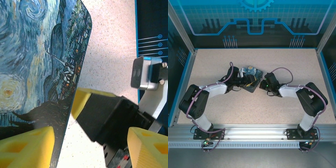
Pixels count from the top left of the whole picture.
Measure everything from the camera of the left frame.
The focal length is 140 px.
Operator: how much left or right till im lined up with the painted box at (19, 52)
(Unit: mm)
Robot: Left: 45 mm.
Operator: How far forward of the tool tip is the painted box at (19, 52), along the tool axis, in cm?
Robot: 1.6 cm.
